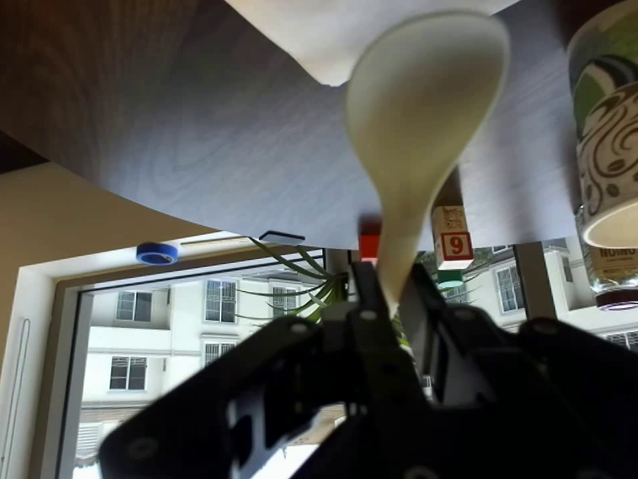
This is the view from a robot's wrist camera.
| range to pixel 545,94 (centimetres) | 33 |
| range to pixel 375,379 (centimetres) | 9 |
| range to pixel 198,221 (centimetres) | 52 |
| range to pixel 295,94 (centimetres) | 32 |
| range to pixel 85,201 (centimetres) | 123 |
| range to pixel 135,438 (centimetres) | 8 |
